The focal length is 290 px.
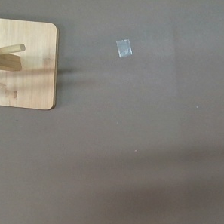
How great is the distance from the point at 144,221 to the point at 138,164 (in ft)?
0.386

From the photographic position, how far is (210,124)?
0.539 meters

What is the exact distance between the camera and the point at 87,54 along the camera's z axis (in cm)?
57.0

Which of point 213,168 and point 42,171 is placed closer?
point 213,168

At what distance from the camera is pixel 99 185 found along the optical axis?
581 mm

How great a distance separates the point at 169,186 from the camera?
0.559m

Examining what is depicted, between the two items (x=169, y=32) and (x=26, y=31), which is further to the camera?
(x=26, y=31)

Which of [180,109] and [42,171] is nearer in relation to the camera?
[180,109]

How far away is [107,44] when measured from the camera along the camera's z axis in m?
0.562

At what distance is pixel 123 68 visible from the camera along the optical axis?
1.838ft

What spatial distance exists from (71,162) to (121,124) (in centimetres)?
12.7

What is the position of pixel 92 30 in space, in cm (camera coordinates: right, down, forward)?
(-3.4, -15.0, 56.6)

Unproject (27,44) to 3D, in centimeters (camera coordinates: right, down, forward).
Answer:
(-15.6, -12.6, 58.2)

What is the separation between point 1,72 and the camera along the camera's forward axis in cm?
59.3

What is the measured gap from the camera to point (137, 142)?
1.849 ft

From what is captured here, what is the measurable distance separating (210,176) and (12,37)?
1.512 ft

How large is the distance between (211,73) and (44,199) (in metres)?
0.414

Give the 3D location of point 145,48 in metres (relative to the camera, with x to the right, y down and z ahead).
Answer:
(0.064, -0.117, 0.551)

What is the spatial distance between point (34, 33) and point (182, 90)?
11.64 inches

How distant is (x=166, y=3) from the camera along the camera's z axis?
1.772ft

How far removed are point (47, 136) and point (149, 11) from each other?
1.011 ft
